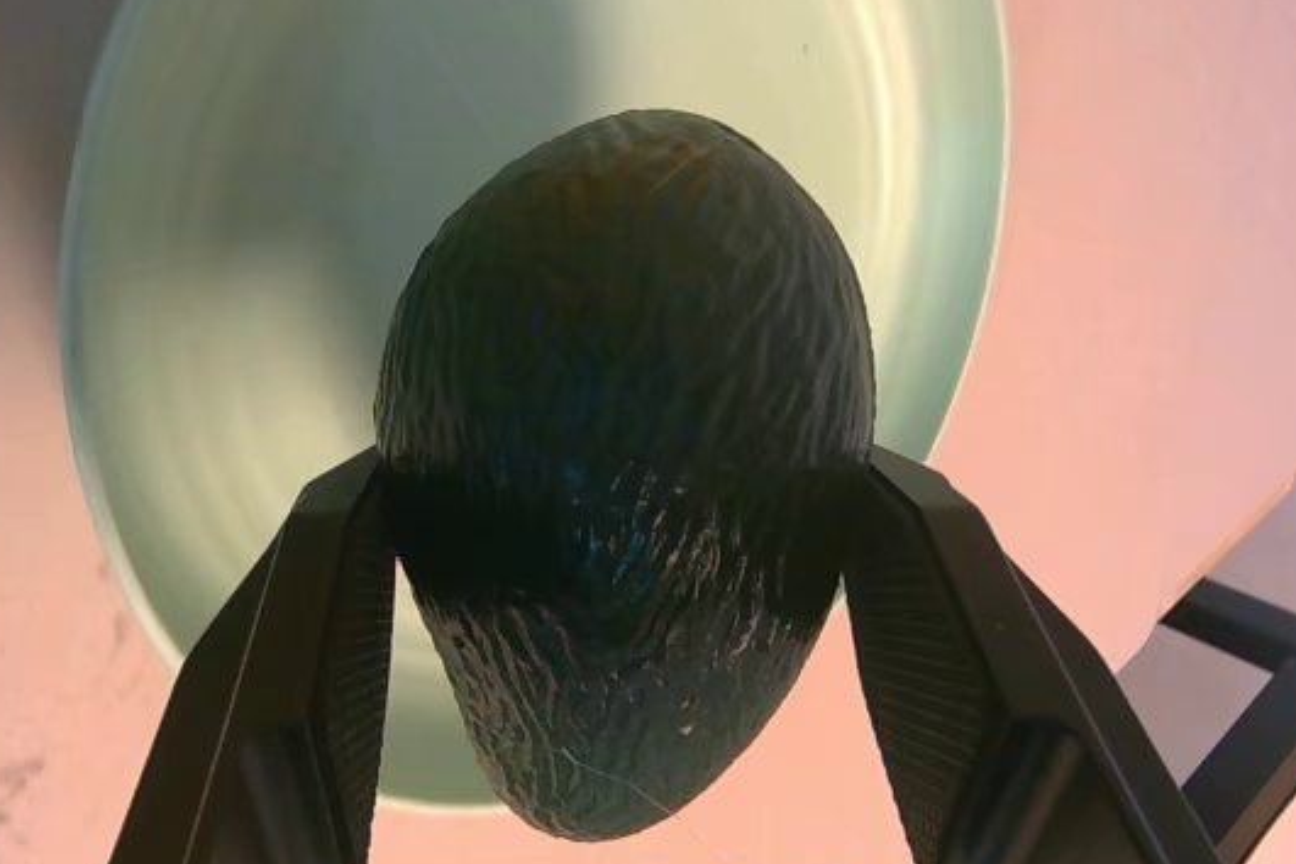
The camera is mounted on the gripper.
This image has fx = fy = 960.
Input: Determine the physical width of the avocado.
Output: I'd say 0.056 m.
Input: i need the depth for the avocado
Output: 0.090 m or so.
